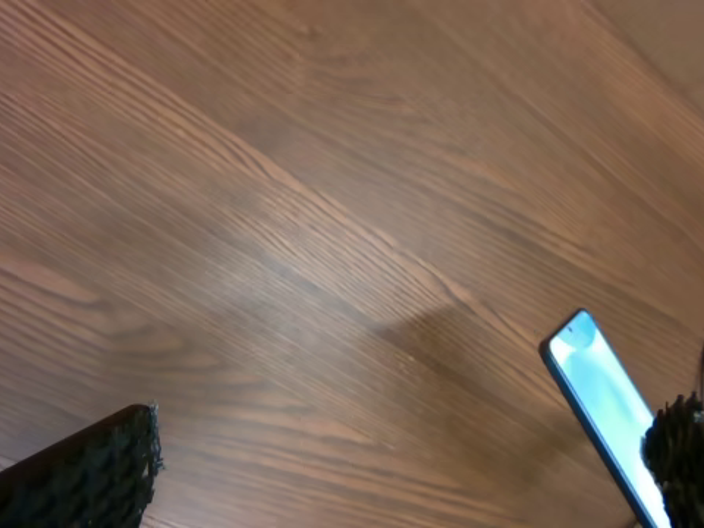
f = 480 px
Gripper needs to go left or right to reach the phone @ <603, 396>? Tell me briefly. In this image, the phone @ <603, 396> sits on the gripper's right.
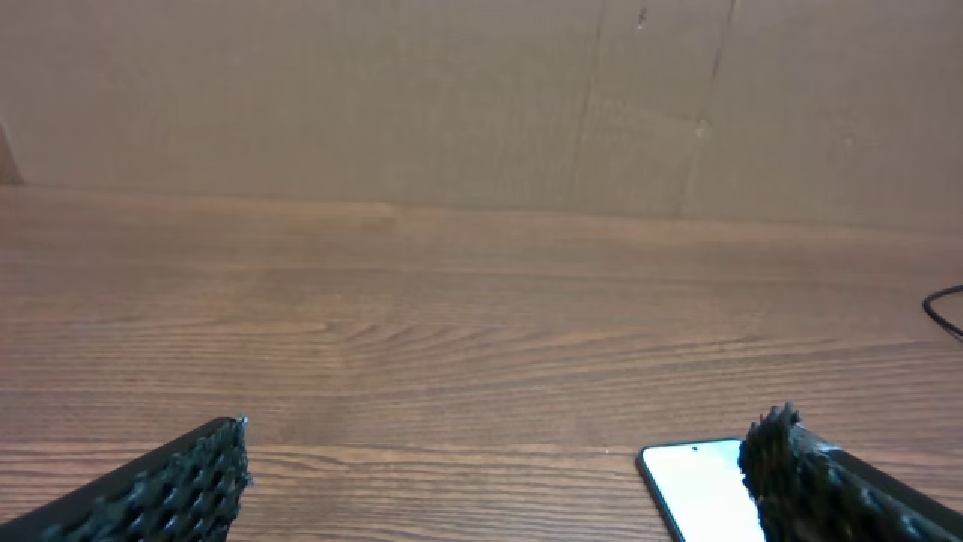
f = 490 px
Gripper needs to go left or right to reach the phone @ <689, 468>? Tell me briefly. In this image, the phone @ <689, 468> sits on the gripper's right.
